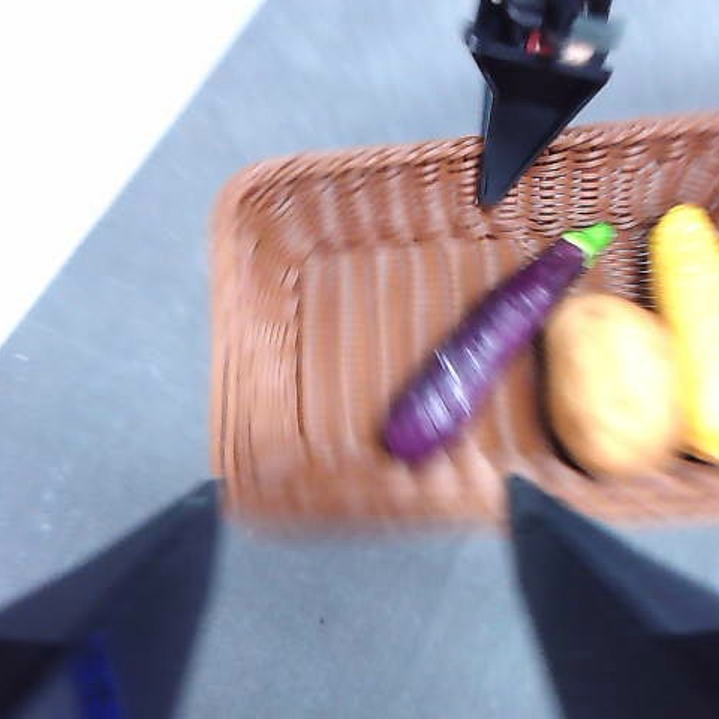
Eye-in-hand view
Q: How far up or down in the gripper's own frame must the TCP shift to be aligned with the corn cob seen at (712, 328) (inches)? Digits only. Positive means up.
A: -1.5
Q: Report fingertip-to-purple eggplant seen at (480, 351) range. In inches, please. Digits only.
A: 9.8
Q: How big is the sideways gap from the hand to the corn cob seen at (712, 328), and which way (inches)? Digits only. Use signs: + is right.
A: 7.1
